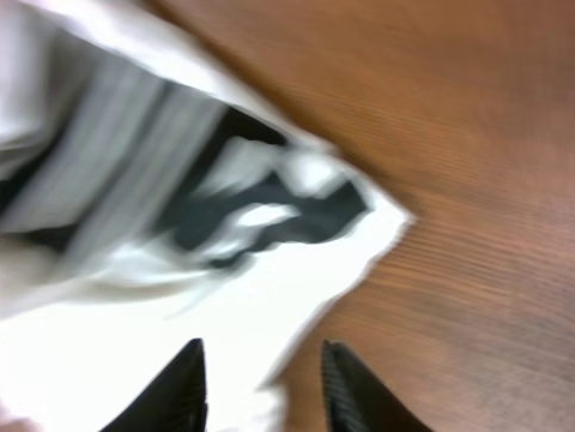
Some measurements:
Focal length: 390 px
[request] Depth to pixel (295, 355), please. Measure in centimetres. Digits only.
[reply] 20.8
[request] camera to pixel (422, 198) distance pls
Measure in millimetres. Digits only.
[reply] 183
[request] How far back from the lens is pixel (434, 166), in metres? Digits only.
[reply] 0.180
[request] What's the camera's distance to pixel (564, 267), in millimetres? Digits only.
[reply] 182
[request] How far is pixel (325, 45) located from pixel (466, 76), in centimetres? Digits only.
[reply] 6.3
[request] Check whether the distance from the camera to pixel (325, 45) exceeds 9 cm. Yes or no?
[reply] Yes
